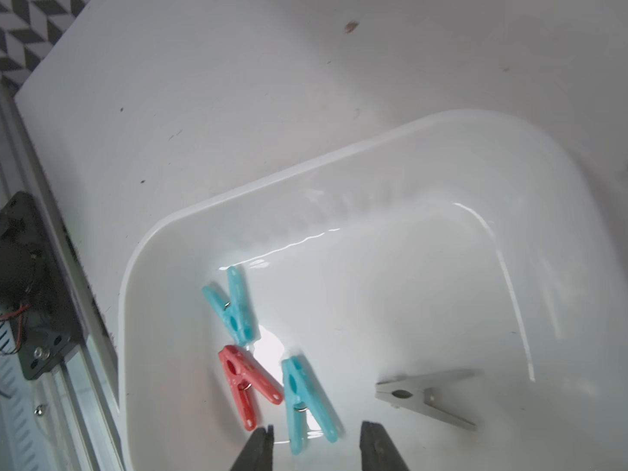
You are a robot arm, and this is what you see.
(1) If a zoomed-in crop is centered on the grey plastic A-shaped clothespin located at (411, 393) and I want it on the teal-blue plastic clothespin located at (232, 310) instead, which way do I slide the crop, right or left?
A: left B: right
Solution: A
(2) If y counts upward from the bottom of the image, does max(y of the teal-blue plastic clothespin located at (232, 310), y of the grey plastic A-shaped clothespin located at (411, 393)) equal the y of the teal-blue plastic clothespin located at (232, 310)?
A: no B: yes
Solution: B
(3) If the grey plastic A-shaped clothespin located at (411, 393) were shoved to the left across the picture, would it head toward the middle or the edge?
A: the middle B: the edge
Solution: A
